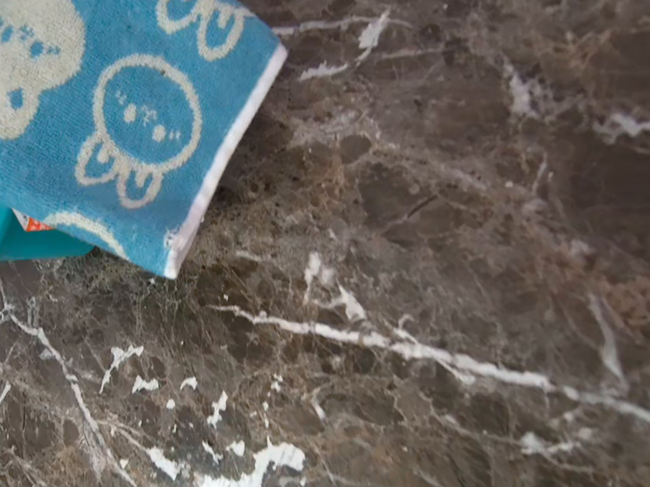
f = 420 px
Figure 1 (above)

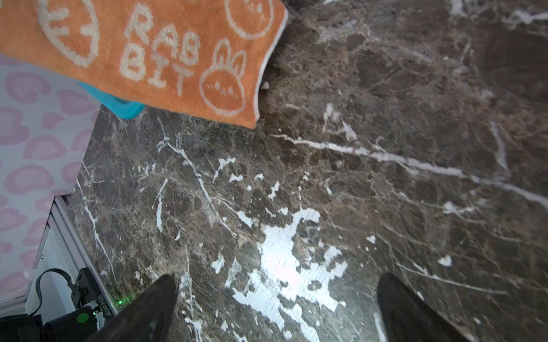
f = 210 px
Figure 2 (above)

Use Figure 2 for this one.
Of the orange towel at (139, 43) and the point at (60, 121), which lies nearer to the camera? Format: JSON {"result": "orange towel at (139, 43)"}
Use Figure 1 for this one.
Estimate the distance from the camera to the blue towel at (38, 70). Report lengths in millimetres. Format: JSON {"result_mm": 189}
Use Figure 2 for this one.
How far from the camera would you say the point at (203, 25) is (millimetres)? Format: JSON {"result_mm": 179}
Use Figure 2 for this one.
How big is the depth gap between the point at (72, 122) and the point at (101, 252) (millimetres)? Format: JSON {"result_mm": 74}
